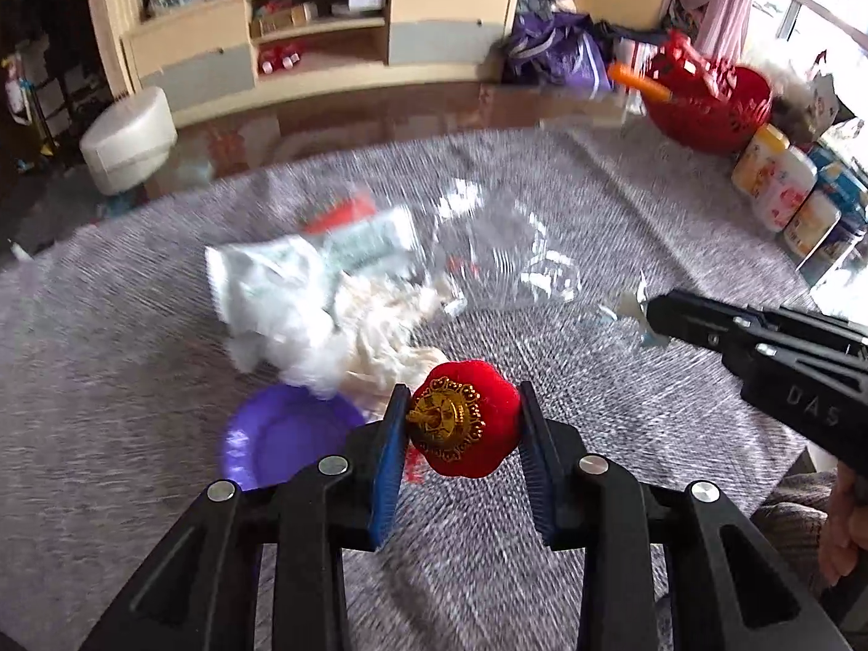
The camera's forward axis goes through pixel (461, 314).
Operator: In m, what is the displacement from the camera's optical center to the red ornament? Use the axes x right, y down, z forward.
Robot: (0.000, 0.034, 0.099)
